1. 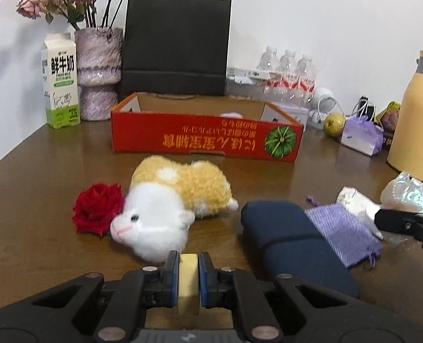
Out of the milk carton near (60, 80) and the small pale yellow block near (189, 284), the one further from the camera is the milk carton.
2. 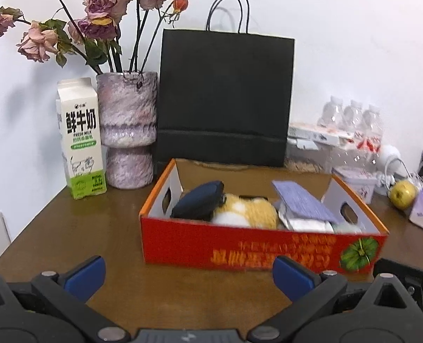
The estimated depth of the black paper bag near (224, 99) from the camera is 48 cm.
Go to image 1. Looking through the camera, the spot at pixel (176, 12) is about 54 cm away.
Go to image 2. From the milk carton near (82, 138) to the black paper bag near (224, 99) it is 28 cm.
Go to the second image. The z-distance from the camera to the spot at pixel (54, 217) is 40 cm.
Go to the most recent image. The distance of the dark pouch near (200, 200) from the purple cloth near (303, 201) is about 15 cm.
